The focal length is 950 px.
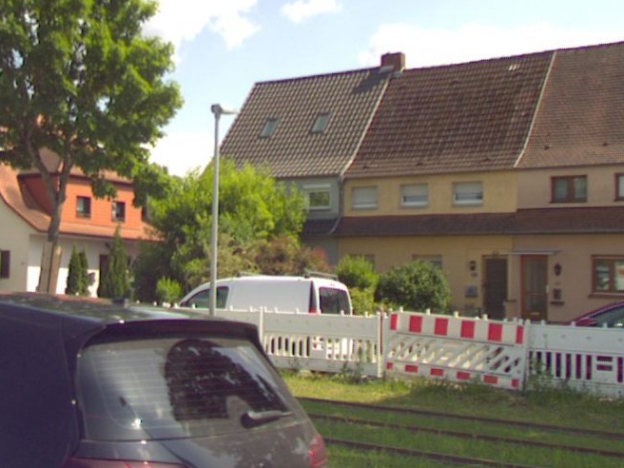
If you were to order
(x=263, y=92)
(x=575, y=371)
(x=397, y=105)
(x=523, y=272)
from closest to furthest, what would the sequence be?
1. (x=575, y=371)
2. (x=523, y=272)
3. (x=397, y=105)
4. (x=263, y=92)

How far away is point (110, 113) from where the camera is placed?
754 inches

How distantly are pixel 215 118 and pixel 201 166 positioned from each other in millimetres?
19900

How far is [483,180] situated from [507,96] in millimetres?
4504

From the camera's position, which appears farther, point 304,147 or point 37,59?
point 304,147

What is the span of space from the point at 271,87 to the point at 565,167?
15.2 metres

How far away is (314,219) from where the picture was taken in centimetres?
3725

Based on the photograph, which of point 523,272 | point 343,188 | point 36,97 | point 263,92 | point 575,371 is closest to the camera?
point 575,371

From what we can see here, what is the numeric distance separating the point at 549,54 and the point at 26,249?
861 inches

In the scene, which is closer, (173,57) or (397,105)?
(173,57)

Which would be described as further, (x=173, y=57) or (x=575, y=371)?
(x=173, y=57)

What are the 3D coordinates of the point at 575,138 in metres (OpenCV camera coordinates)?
(8.51, -3.11, 34.40)

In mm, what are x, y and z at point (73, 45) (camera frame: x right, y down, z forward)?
(-5077, -3955, 19859)

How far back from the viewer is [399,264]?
3546 cm

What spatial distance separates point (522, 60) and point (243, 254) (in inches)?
568

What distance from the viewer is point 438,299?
101 feet

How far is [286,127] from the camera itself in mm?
41115

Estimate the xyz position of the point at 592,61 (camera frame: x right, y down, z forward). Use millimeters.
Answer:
(9691, -6017, 37043)

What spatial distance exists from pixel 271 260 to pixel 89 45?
40.7 ft

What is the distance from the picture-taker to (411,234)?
34853 mm

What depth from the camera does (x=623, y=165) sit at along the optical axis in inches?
1272

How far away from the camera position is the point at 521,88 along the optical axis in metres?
37.4

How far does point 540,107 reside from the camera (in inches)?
1426
